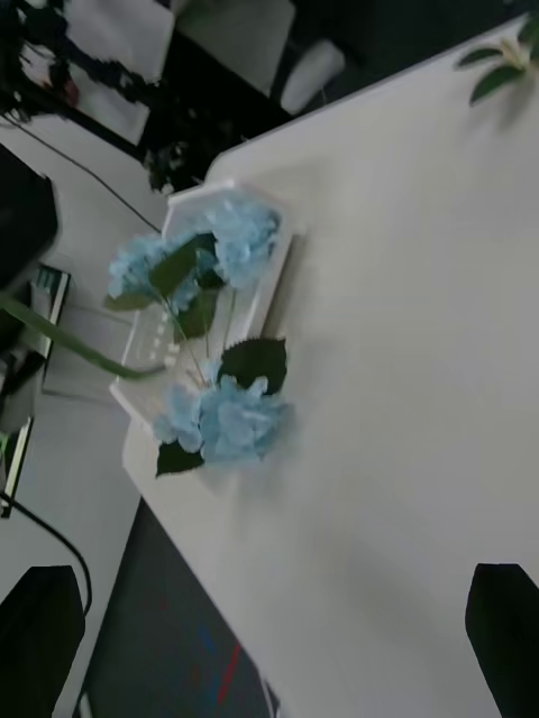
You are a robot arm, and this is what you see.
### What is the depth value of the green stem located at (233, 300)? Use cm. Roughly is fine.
around 73 centimeters

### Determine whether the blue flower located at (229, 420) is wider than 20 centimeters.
nope

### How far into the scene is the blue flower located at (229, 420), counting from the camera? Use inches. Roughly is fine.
around 20 inches

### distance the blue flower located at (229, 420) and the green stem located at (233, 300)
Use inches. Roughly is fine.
around 11 inches

